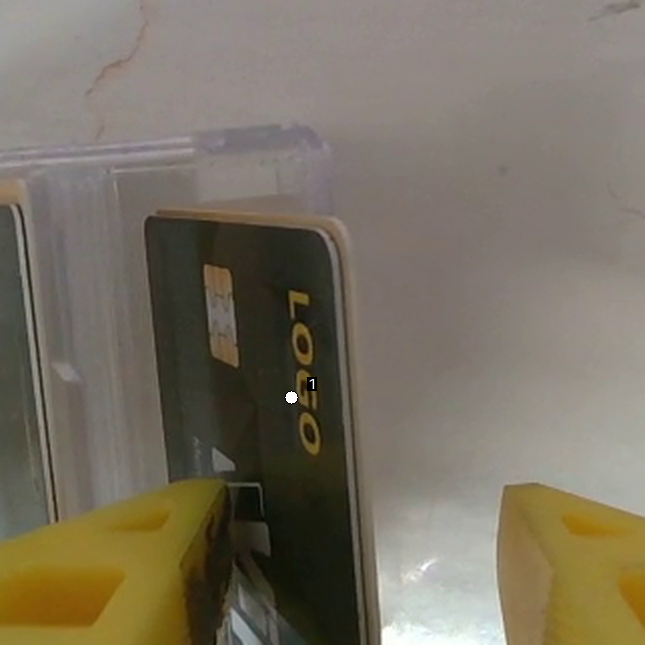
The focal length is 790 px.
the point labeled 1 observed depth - 9 cm.
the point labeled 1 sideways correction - 1 cm left.
